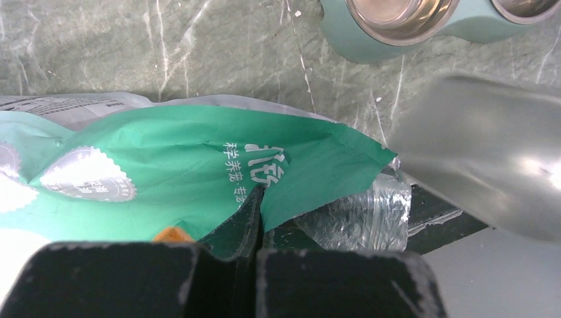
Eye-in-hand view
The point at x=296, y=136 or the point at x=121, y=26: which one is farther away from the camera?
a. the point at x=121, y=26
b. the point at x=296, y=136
a
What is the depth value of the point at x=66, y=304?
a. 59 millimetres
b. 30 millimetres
b
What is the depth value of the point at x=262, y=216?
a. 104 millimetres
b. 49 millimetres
a
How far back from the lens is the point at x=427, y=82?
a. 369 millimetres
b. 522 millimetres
a
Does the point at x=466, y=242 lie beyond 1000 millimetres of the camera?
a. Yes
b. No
b
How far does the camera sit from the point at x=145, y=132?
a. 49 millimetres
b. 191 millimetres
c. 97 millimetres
b
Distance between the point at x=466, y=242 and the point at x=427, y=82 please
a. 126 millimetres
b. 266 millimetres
b
